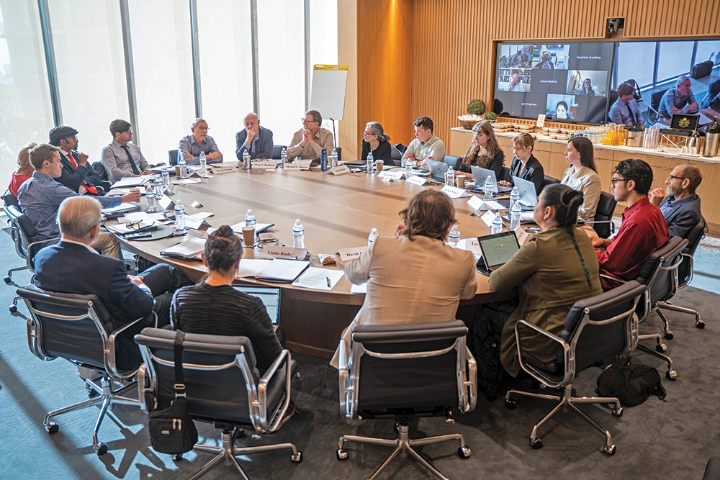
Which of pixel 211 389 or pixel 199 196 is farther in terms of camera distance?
pixel 199 196

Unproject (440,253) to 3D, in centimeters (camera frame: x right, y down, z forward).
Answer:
(37, 6, 253)

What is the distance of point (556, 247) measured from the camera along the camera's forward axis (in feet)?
9.16

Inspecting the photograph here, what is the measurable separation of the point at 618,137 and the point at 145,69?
6.61m

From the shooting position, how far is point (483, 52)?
8805mm

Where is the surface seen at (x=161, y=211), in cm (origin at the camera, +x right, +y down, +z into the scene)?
(-166, -24, 460)

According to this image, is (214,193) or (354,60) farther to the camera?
(354,60)

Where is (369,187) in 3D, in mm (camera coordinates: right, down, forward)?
(101, -547, 5715)

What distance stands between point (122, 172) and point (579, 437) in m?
5.15

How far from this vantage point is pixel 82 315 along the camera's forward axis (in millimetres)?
2602

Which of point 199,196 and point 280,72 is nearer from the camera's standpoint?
point 199,196

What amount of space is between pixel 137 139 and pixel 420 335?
7000mm

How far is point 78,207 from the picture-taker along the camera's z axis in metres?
2.77

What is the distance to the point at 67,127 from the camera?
5.52 m

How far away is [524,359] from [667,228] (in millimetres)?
1502

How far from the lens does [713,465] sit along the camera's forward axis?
1712mm

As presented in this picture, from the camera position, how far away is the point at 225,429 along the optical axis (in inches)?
102

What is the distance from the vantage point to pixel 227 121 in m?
9.01

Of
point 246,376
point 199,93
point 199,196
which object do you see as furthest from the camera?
point 199,93

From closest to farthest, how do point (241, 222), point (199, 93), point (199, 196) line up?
point (241, 222)
point (199, 196)
point (199, 93)

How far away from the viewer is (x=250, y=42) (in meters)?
8.97

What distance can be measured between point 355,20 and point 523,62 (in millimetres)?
2783

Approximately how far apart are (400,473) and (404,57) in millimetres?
8397
